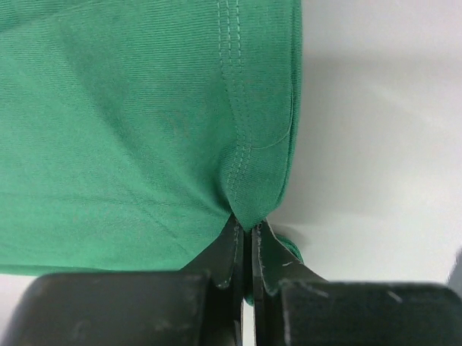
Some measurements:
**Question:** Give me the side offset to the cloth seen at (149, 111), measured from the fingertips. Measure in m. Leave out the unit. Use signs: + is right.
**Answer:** -0.041

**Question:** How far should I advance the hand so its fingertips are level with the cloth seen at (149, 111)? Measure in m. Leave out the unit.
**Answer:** 0.017

